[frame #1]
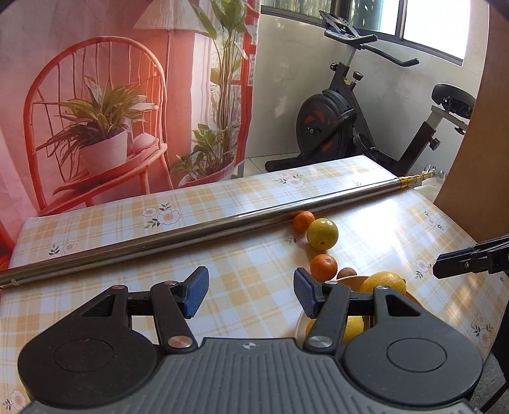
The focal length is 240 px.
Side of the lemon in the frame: right.
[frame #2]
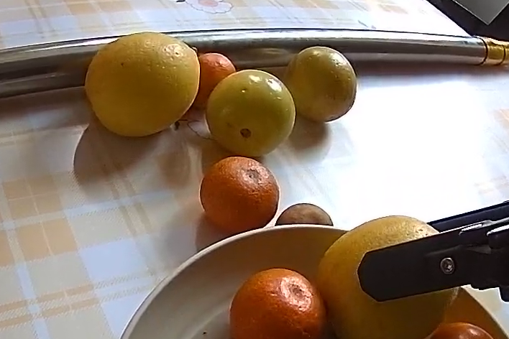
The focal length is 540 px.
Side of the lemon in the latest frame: left.
